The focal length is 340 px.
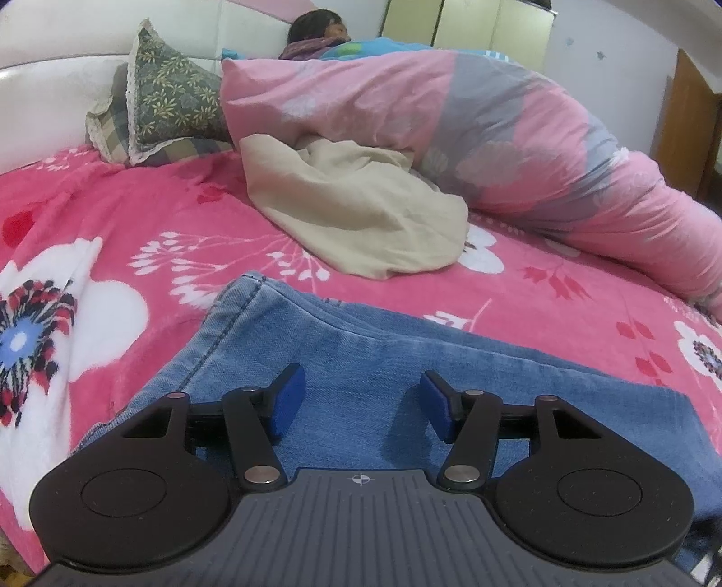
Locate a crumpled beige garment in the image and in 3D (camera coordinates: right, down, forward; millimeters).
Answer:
(361, 211), at (-2, -91, 351)

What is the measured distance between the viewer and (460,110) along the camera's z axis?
442 mm

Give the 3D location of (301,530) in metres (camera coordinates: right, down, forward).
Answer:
(-0.010, 0.039, 0.047)

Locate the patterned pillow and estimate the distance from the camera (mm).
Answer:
[171, 99], 417 mm

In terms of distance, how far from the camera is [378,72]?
0.416 metres

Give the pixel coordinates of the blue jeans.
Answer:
(406, 361)

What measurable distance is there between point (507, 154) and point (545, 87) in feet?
0.488

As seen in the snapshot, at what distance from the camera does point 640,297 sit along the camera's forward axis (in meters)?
0.502

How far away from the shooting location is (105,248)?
0.234 m

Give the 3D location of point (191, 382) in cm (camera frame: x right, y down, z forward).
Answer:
(-7.1, 3.5, 12.5)

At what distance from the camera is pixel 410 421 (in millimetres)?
129

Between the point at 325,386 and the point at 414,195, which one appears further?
the point at 414,195

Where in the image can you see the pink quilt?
(496, 135)

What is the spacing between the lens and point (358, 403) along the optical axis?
5.30 inches

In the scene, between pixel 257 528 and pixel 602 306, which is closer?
pixel 257 528

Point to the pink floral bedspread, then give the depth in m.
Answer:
(113, 225), 0.265 m

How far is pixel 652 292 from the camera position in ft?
1.784

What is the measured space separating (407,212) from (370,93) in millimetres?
209

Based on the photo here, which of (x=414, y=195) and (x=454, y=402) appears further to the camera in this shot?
(x=414, y=195)

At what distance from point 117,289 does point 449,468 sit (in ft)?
0.798

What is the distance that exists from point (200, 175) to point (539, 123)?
53.5cm

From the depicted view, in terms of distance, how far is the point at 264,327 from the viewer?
0.516 feet
